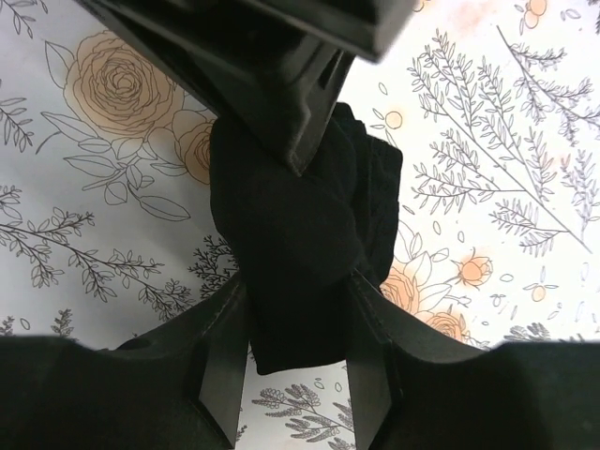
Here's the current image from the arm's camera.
**How far is the spot at 442,301 from where the picture was taken?
[1] 19.1 centimetres
[2] 37.8 centimetres**
[1] 19.1 centimetres

**Measure how far the spot at 225,15 and the spot at 42,258 are from each other.
[1] 13.5 centimetres
[2] 24.3 centimetres
[3] 7.4 centimetres
[4] 4.1 centimetres**
[1] 13.5 centimetres

**please estimate depth for the spot at 108,235
[1] 6.8 centimetres
[2] 3.2 centimetres
[3] 31.2 centimetres
[4] 14.6 centimetres**
[4] 14.6 centimetres

**From the viewpoint of this shot, is the spot at 307,168 under 7 centimetres away?
[1] No
[2] Yes**
[1] No

**What's the camera depth reading for the spot at 42,258?
[1] 14.1 centimetres
[2] 8.3 centimetres**
[1] 14.1 centimetres

